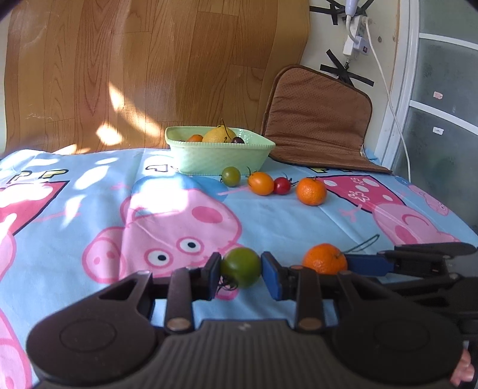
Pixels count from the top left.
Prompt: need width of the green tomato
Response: 2.7cm

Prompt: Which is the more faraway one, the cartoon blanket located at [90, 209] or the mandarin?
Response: The cartoon blanket

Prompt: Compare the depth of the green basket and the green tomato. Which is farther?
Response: The green basket

